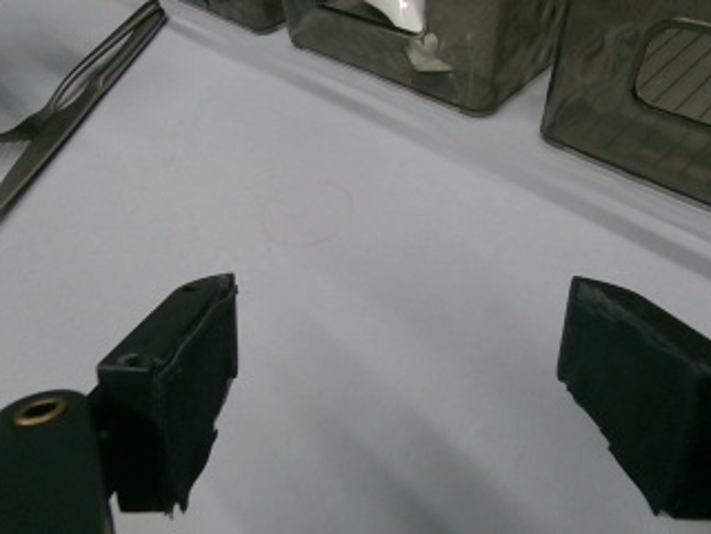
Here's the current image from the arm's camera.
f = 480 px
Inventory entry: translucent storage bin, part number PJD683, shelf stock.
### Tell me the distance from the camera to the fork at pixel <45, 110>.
Looking through the camera, the fork at pixel <45, 110> is about 28.5 cm away.

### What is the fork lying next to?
The fork is lying next to a knife.

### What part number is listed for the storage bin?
PJD683

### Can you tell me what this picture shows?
Two black gripper fingers are held open over a pale tabletop, with some see-through dark bins and cutlery towards the top.

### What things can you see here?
Cutlery, see-through dark bins, black gripper fingers

